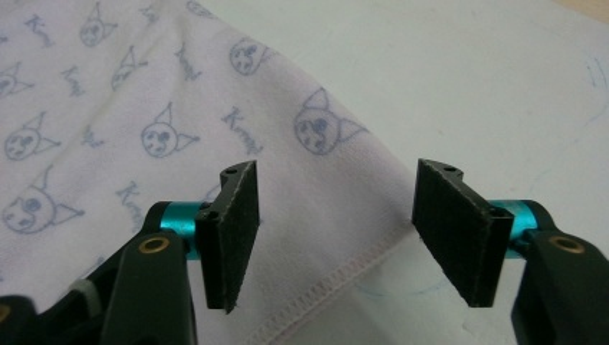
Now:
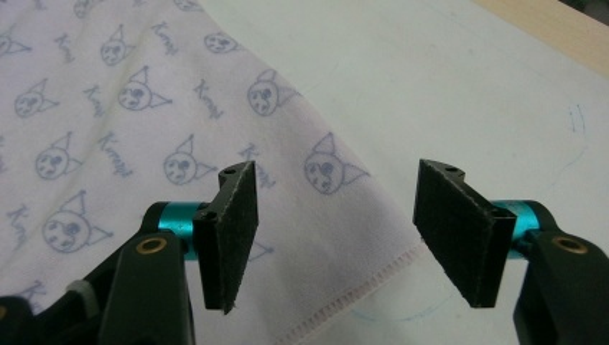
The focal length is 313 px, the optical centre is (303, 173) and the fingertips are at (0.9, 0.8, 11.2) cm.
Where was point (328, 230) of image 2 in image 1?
[324, 195]
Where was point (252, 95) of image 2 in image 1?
[234, 54]
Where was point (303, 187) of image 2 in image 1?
[294, 149]
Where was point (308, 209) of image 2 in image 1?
[300, 173]
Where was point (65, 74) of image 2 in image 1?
[41, 57]
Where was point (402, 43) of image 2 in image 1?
[400, 9]
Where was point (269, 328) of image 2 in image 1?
[259, 306]
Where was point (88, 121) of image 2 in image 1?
[63, 100]
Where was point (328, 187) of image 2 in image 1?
[322, 146]
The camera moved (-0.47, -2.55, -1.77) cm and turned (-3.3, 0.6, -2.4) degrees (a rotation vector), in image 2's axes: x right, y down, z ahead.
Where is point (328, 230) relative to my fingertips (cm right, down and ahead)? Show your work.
In image 1: (324, 195)
Lens distortion: small
With the camera's turn undone = (324, 195) rotated by (3.3, -0.6, 2.4) degrees = (320, 178)
Parallax in y = 178 - 230 = -52 px
Pixels from centre = 178 - 173 = 5 px
Depth = (focal length * move down - pixels from centre * move ahead) / parallax = (313 * (-2.55) - 5 * (-1.77)) / (-52) = (-798.15 - (-8.85)) / (-52) = -789.3 / (-52) = 15.2 cm
Right of the camera = (x - centre x) * depth / focal length = (328 - 303) * 15.2 / 313 = 1.2 cm
Down from the camera = (y - centre y) * depth / focal length = (230 - 173) * 15.2 / 313 = 2.8 cm
Offset = (right, down, depth) - fingertips = (1.2, 2.8, 15.2) - (0.9, 0.8, 11.2) = (0.3, 2.0, 4.0) cm
If I closed now, would that point be between the fingertips? no
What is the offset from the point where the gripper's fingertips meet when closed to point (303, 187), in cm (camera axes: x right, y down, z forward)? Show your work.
In image 1: (294, 149)
Lens distortion: small
With the camera's turn undone = (294, 149) rotated by (3.3, -0.6, 2.4) degrees = (292, 130)
Parallax in y = 130 - 187 = -57 px
Pixels from centre = 130 - 173 = -43 px
Depth = (focal length * move down - pixels from centre * move ahead) / parallax = (313 * (-2.55) - (-43) * (-1.77)) / (-57) = (-798.15 - 76.11) / (-57) = -874.26 / (-57) = 15.3 cm
Right of the camera = (x - centre x) * depth / focal length = (303 - 303) * 15.3 / 313 = 0.0 cm
Down from the camera = (y - centre y) * depth / focal length = (187 - 173) * 15.3 / 313 = 0.7 cm
Offset = (right, down, depth) - fingertips = (0.0, 0.7, 15.3) - (0.9, 0.8, 11.2) = (-0.9, -0.1, 4.1) cm
If I closed now, would that point be between the fingertips? no
